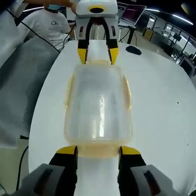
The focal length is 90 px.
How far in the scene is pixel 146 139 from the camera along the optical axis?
199 millimetres

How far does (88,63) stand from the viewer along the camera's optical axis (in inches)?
8.19

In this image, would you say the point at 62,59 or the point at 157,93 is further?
the point at 62,59

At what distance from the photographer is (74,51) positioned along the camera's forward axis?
1.320 ft

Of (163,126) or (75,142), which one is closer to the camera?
(75,142)

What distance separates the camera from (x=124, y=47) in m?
0.487

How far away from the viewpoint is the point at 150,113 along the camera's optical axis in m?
0.244

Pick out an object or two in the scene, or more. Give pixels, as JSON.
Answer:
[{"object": "white shirt", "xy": [49, 24]}]

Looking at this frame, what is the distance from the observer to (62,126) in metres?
0.205

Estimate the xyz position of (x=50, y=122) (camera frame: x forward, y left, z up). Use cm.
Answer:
(20.7, 13.2, -6.6)

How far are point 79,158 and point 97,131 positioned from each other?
0.088 meters

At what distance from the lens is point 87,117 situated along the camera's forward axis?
18.3cm

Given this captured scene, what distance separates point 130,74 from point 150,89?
103 mm

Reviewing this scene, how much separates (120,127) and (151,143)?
0.127 meters

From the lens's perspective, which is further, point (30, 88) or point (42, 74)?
point (42, 74)

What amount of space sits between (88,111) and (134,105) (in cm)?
15.1

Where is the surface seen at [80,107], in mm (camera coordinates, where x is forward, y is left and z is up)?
(194, 41, -22)

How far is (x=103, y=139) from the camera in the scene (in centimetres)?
16.0
